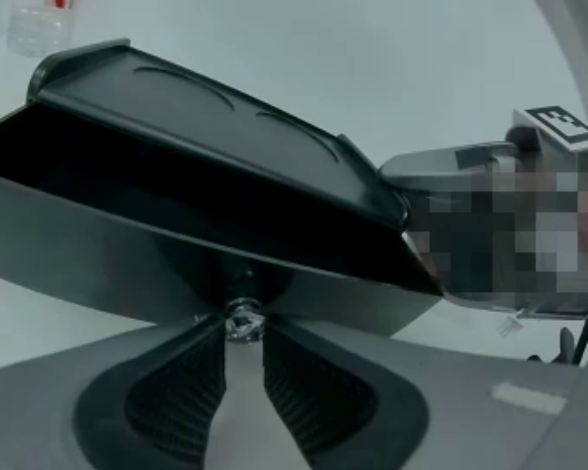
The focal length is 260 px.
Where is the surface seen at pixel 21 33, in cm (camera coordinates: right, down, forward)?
(-33.7, -24.9, 15.8)

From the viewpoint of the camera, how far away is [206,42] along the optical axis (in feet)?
1.003

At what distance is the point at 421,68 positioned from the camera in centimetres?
41.3

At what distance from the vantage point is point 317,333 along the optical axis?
0.325ft

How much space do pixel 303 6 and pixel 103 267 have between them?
42.3 centimetres

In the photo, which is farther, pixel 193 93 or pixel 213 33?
pixel 213 33

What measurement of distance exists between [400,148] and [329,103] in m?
0.194

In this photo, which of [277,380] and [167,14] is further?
[167,14]

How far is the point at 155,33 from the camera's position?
0.274 meters

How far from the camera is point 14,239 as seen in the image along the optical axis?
0.071 meters

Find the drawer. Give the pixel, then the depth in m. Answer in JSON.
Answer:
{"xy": [80, 228], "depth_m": 0.076}

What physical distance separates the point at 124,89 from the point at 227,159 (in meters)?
0.074

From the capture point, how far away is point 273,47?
0.338 meters

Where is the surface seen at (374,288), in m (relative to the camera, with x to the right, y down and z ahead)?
(0.040, 0.026, 0.132)

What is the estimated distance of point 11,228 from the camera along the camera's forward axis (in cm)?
6.7

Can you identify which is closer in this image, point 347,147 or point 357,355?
point 357,355

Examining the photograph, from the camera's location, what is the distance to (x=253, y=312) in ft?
0.361

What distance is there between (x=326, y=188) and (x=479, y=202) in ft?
0.360
